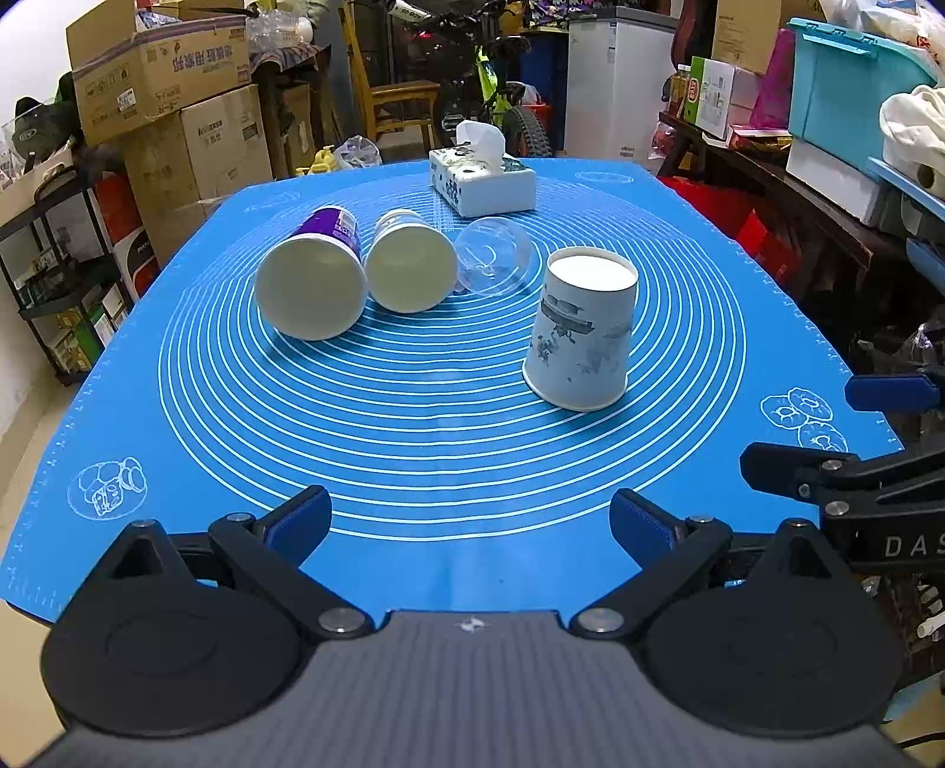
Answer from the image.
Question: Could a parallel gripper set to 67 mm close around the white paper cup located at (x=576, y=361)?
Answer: Yes

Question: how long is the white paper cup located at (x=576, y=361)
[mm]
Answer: 94 mm

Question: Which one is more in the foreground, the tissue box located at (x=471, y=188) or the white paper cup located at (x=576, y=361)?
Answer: The white paper cup

